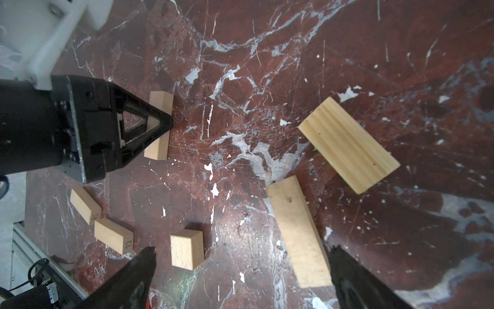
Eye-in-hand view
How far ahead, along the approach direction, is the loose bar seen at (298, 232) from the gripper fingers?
3.3 cm
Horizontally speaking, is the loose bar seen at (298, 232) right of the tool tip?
yep
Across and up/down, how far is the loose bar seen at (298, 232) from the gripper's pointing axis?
4.5 cm right / 2.2 cm down
